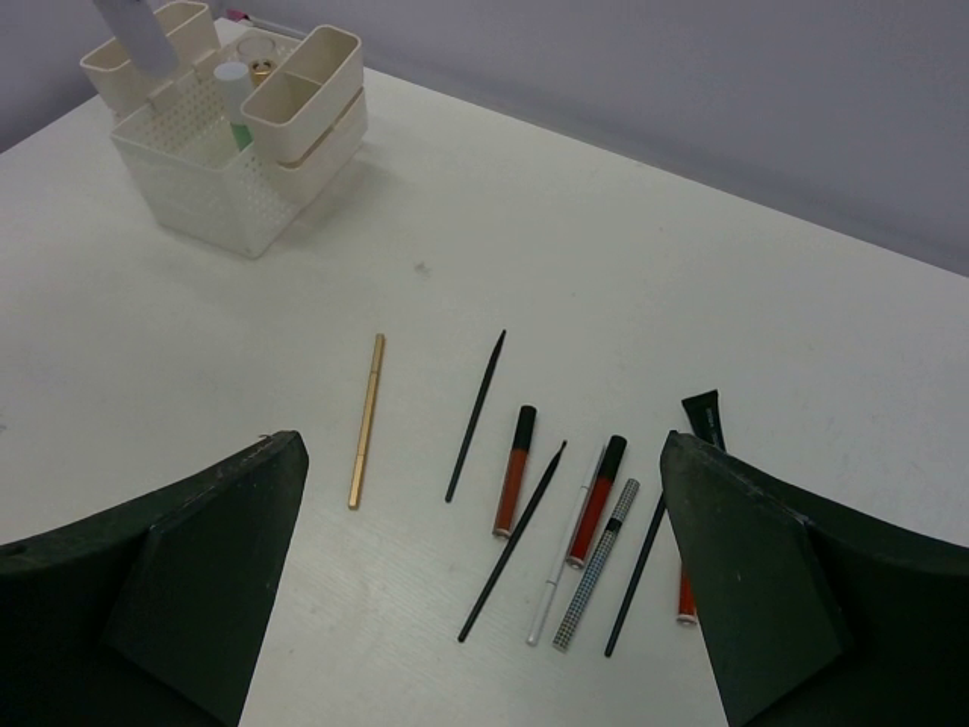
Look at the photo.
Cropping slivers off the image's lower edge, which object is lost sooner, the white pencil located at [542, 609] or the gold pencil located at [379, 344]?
the white pencil
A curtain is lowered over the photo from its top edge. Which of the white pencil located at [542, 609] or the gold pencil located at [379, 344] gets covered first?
the gold pencil
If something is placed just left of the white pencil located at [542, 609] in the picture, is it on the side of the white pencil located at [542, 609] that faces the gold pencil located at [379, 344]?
yes
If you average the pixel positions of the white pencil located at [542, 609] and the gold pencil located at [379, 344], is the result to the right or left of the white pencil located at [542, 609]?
left
